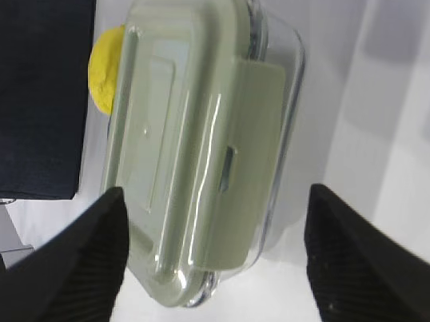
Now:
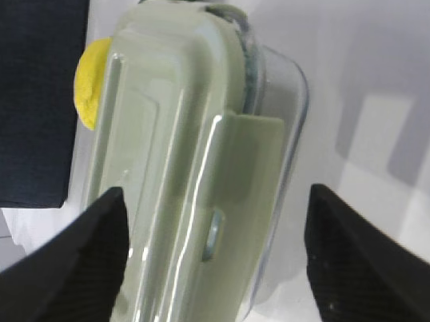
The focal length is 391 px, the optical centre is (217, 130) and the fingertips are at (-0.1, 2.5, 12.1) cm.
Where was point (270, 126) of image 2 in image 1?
[273, 71]
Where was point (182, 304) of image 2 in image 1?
[203, 232]
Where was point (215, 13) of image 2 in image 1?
out of view
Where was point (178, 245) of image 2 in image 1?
[197, 184]
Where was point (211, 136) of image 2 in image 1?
[223, 81]
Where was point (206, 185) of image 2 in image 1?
[220, 126]
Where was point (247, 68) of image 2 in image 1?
[252, 26]
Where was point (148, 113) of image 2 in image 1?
[165, 74]
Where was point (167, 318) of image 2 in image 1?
[190, 246]
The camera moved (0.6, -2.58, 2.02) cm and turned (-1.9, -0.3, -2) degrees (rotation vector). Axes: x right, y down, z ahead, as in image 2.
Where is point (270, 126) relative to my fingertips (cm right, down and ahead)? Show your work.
In image 1: (273, 71)
Lens distortion: small
Without the rotation = (273, 71) rotated by (1.9, 0.3, 2) degrees = (278, 60)
Shift in y = 60 - 126 = -66 px
Pixels from centre = 60 - 130 = -70 px
Depth = (focal length * move down - pixels from centre * move ahead) / shift = (391 * (-2.58) - (-70) * 2.02) / (-66) = (-1008.78 - (-141.4)) / (-66) = -867.38 / (-66) = 13.1 cm
Right of the camera = (x - centre x) * depth / focal length = (270 - 217) * 13.1 / 391 = 1.8 cm
Down from the camera = (y - centre y) * depth / focal length = (126 - 130) * 13.1 / 391 = -0.1 cm
Offset = (right, down, depth) - fingertips = (1.8, -0.1, 13.1) - (-0.1, 2.5, 12.1) = (1.9, -2.6, 1.0) cm
Would the fingertips close on that exact spot? no
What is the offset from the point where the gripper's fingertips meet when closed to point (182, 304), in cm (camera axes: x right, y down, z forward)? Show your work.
In image 1: (203, 232)
Lens distortion: small
Without the rotation = (203, 232) rotated by (1.9, 0.3, 2) degrees = (202, 218)
Shift in y = 218 - 304 = -86 px
Pixels from centre = 218 - 130 = 88 px
Depth = (focal length * move down - pixels from centre * move ahead) / shift = (391 * (-2.58) - 88 * 2.02) / (-86) = (-1008.78 - 177.76) / (-86) = -1186.54 / (-86) = 13.8 cm
Right of the camera = (x - centre x) * depth / focal length = (182 - 217) * 13.8 / 391 = -1.2 cm
Down from the camera = (y - centre y) * depth / focal length = (304 - 130) * 13.8 / 391 = 6.1 cm
Offset = (right, down, depth) - fingertips = (-1.2, 6.1, 13.8) - (-0.1, 2.5, 12.1) = (-1.1, 3.6, 1.7) cm
Would the fingertips close on that exact spot? no
